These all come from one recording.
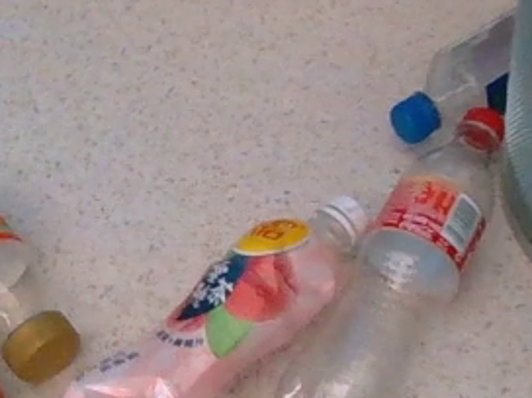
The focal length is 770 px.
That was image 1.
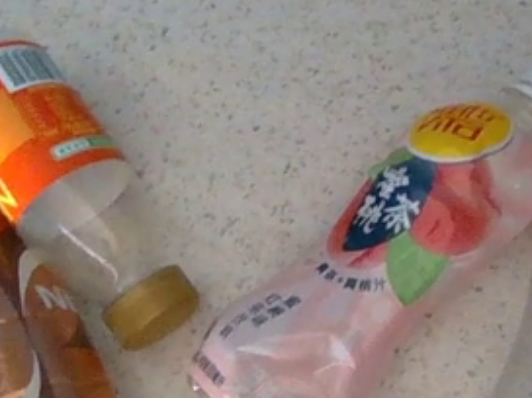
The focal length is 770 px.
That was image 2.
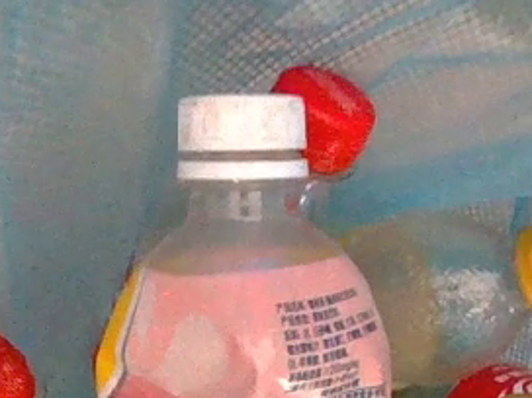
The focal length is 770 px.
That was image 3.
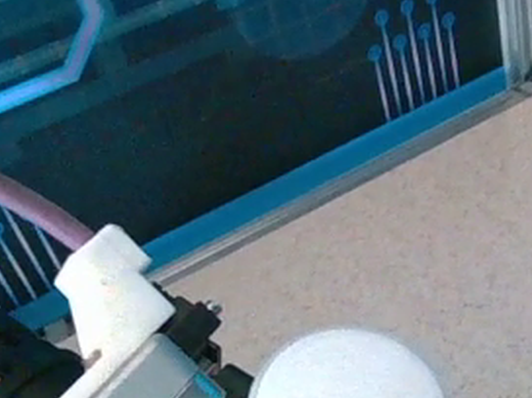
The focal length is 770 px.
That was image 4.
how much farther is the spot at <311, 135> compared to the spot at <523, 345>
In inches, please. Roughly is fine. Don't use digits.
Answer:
Twelve inches
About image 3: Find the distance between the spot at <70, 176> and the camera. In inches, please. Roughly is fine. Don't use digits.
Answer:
Eight inches
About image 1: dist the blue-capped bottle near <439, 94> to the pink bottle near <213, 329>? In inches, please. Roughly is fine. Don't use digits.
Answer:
Nine inches
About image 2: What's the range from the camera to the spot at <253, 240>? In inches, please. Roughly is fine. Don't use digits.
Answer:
Fifteen inches
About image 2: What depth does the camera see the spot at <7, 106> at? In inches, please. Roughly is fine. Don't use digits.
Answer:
Fourteen inches
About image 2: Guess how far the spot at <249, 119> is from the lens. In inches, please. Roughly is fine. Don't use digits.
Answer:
Sixteen inches
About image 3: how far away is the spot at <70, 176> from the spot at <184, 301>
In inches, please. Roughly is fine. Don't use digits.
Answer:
Two inches
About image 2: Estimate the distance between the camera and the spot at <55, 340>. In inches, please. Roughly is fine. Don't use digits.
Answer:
Thirteen inches
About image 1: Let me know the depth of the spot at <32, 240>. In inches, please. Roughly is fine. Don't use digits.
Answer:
Twenty-one inches
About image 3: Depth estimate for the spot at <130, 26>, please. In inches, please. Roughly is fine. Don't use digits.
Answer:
Six inches
